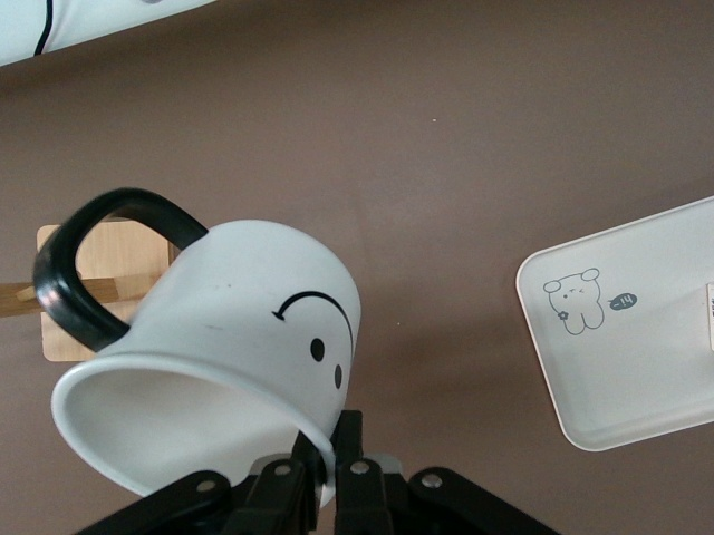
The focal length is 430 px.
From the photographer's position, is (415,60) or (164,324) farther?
(415,60)

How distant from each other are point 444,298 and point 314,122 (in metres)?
0.24

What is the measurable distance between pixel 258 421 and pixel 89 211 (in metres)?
0.10

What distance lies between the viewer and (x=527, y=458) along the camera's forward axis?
1.521ft

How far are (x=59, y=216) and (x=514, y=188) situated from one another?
1.733 ft

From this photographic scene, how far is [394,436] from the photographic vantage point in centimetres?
47.7

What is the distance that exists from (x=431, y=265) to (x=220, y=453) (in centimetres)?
33.3

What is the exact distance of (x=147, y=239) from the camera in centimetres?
48.9

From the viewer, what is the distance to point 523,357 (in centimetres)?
46.3

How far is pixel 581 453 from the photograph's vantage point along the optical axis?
1.502 feet

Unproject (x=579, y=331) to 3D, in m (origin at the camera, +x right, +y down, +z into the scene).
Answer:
(0.232, 0.063, 0.455)

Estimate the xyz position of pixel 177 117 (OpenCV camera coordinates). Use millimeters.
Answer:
(-211, -179, 496)

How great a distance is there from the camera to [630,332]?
1.476ft

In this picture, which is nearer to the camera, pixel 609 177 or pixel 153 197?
pixel 153 197

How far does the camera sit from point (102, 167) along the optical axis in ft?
1.66

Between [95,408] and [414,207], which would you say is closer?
[95,408]

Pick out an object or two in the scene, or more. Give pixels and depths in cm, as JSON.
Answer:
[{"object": "mug", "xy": [245, 334], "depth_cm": 12.9}]

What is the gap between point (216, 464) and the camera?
0.578ft
